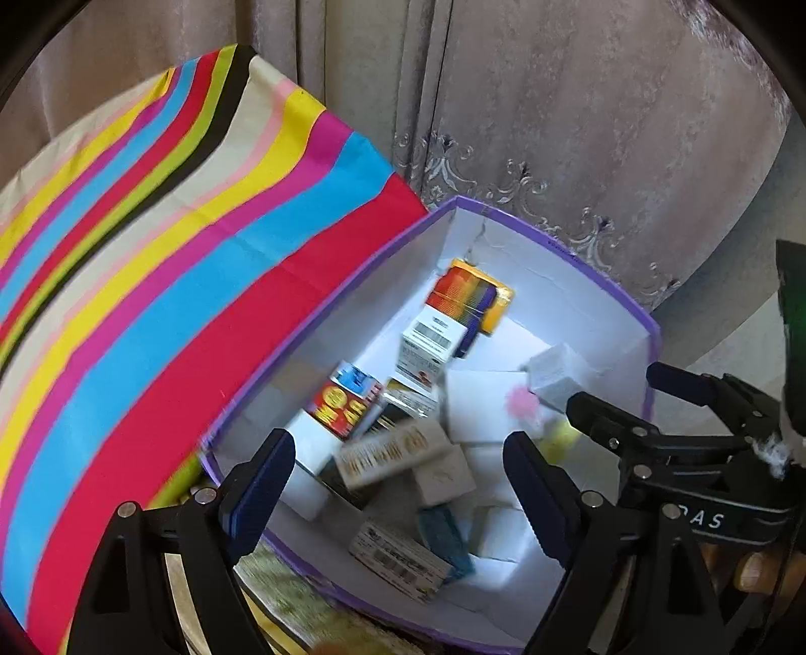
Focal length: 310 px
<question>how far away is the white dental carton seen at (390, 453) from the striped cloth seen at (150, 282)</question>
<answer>~24.8 cm</answer>
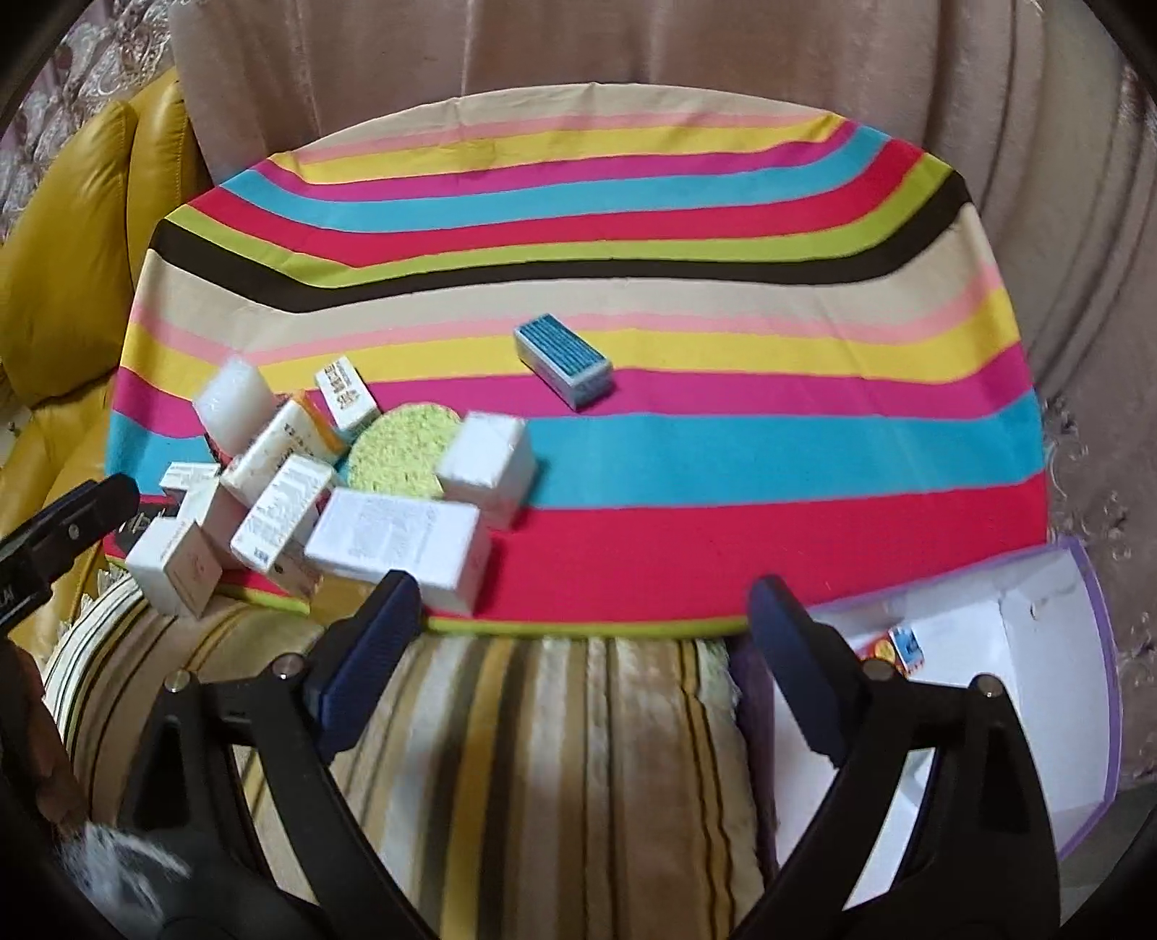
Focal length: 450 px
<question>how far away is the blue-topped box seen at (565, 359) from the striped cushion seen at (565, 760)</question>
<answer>~22.0 cm</answer>
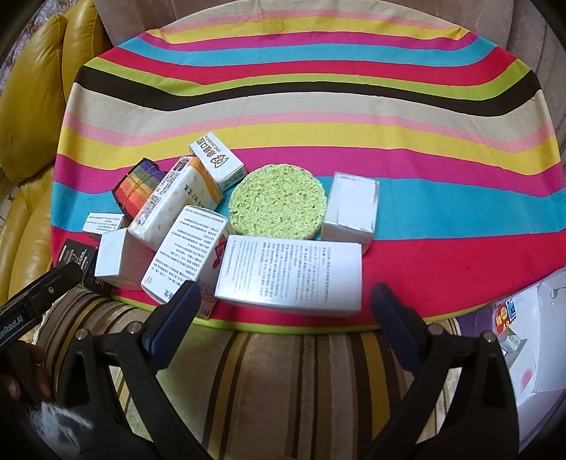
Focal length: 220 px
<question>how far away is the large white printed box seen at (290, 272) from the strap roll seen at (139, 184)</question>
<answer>~16.7 cm</answer>
